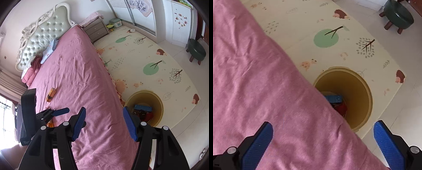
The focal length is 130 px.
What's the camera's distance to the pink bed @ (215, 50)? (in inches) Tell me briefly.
Depth: 9.9 inches.
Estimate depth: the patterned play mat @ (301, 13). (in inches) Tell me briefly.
Estimated at 38.7 inches.
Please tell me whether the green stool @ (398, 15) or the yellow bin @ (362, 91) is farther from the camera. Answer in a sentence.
The green stool is farther.
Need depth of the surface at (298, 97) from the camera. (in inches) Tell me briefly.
Approximately 10.4 inches.
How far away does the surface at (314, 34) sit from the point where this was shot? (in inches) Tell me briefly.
Depth: 36.8 inches.
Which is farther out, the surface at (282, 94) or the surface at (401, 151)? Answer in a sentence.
The surface at (282, 94) is further away.
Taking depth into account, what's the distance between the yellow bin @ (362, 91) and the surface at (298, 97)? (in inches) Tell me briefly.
16.7 inches
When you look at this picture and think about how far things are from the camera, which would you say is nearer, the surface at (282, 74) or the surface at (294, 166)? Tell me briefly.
The surface at (294, 166).
